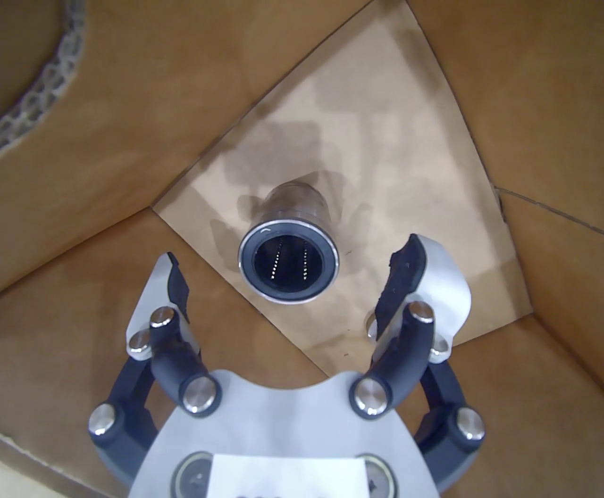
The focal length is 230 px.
pixel 119,313 vs pixel 381,144 farther: pixel 381,144
camera range to pixel 387,59: 122 millimeters
deeper object, pixel 363,460 vs pixel 454,78: pixel 454,78
pixel 505,91 depth estimate: 95 millimeters
